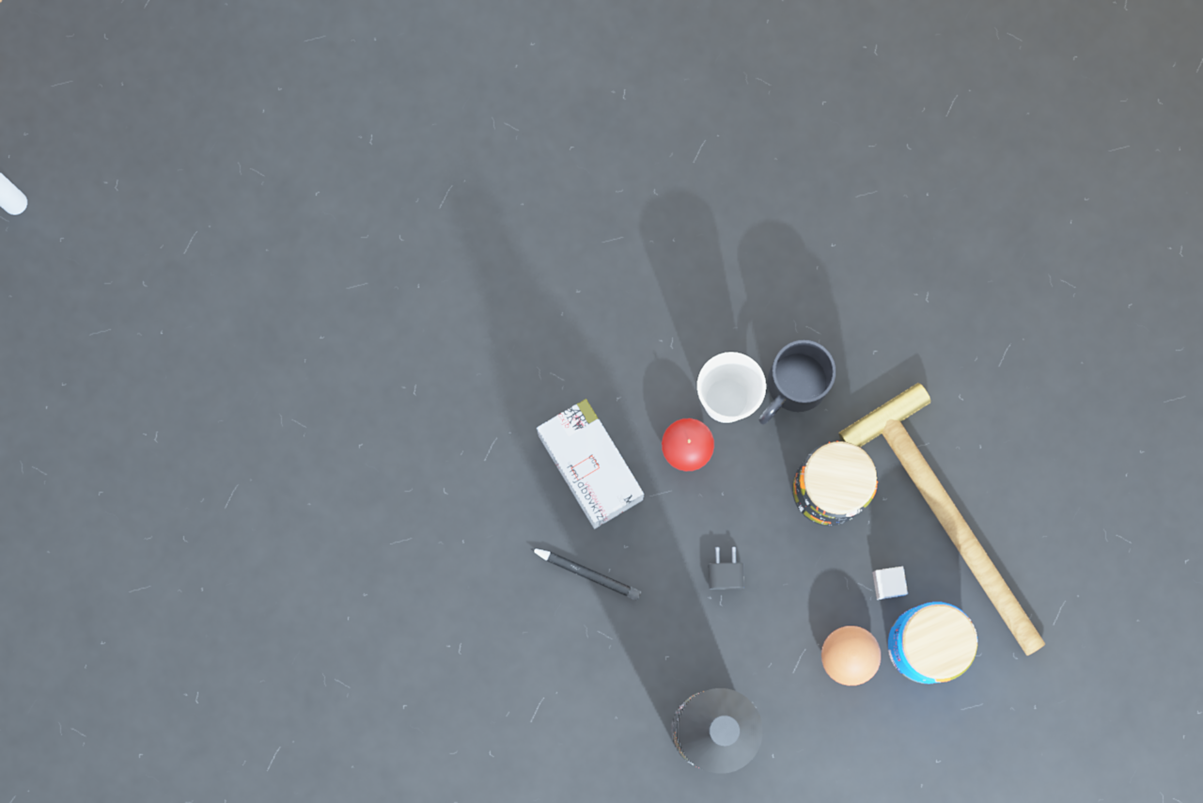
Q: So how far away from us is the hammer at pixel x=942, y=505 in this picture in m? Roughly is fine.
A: 2.6m
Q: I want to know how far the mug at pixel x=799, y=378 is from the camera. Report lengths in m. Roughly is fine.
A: 2.6m
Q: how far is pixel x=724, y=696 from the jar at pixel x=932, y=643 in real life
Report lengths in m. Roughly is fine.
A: 0.3m
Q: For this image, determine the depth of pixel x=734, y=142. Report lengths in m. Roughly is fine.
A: 2.7m
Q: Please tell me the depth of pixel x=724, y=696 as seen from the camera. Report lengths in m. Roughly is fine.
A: 2.3m
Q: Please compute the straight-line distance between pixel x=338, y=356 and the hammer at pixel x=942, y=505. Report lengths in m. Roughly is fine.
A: 0.7m
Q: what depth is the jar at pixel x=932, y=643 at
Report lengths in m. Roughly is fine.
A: 2.5m
